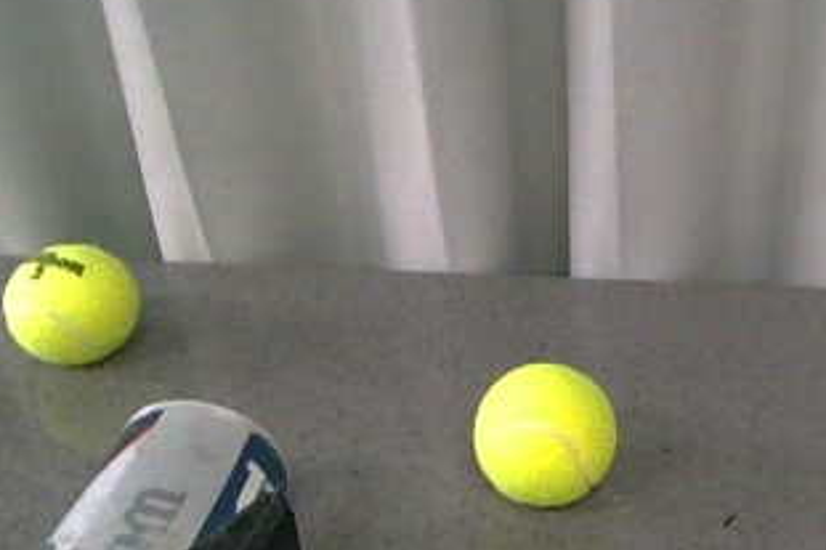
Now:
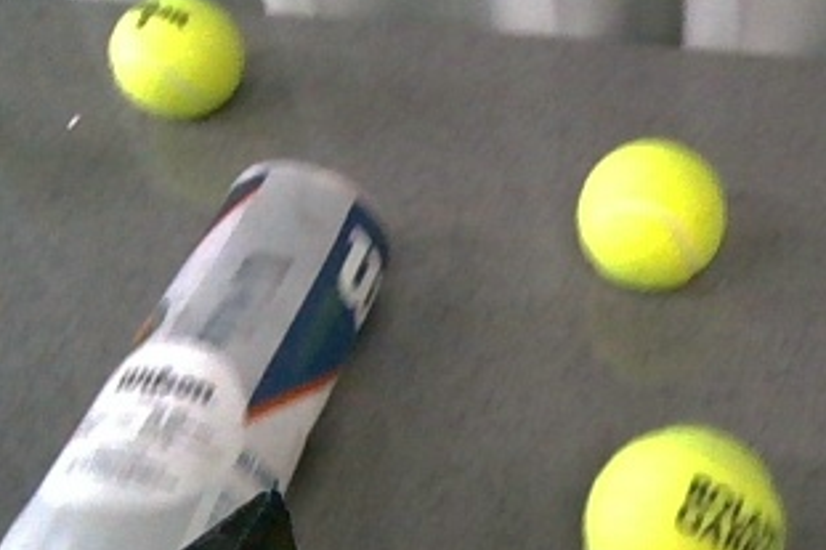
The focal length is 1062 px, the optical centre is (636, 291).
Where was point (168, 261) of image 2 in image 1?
[53, 508]
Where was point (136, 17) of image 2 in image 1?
[32, 268]
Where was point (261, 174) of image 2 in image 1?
[156, 412]
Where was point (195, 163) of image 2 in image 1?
[85, 409]
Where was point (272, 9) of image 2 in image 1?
[168, 257]
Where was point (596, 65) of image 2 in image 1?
[487, 297]
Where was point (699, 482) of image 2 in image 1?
out of view
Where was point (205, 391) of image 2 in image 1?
out of view
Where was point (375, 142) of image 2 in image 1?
[271, 379]
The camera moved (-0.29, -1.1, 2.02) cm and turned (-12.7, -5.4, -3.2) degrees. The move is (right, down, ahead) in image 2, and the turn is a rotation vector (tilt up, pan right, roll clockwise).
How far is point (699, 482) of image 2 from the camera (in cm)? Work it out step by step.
In image 1: out of view, so can't triangulate
Depth ≈ 33.8 cm
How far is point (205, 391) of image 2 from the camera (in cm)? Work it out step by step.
In image 1: out of view, so can't triangulate
Depth ≈ 36.3 cm
